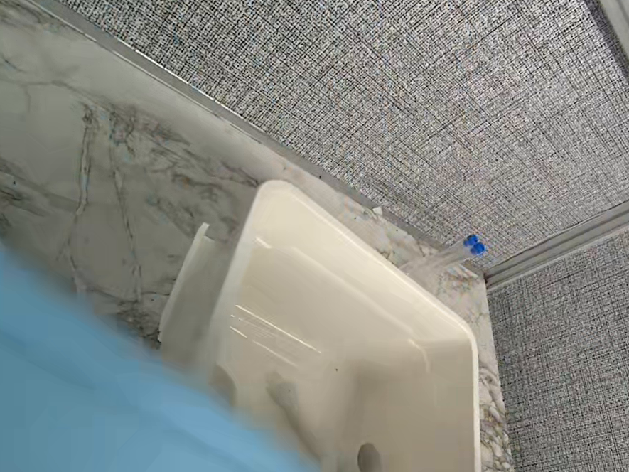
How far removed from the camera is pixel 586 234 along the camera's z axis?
2.971 feet

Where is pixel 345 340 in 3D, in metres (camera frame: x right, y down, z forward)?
(0.044, 0.126, 0.611)

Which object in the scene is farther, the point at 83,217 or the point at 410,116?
the point at 410,116

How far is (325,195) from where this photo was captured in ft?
2.54

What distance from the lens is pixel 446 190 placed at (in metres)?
0.87

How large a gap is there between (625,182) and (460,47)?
44.6 centimetres

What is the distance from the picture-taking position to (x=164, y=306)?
533 mm

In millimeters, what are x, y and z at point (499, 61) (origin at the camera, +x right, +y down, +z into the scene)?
(262, -229, 645)

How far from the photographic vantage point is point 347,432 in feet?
2.00

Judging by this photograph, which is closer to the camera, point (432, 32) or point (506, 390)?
point (432, 32)

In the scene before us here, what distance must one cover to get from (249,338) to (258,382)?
48mm

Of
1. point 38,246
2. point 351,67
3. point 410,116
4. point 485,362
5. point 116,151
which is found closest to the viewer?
point 38,246

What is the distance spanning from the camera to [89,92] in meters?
0.59

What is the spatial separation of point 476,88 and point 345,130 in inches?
8.32

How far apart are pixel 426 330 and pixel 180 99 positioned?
1.339 feet

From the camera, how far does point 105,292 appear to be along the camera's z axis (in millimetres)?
504

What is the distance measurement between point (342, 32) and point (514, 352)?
70.2 cm

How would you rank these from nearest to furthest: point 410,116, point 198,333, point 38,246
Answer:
point 198,333 < point 38,246 < point 410,116

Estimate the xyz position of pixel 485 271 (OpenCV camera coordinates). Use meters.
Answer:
(0.409, 0.080, 1.065)

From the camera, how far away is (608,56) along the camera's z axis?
61.3cm

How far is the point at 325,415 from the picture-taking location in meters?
0.60

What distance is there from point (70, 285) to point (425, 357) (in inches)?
15.13

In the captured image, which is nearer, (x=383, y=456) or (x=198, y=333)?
(x=198, y=333)
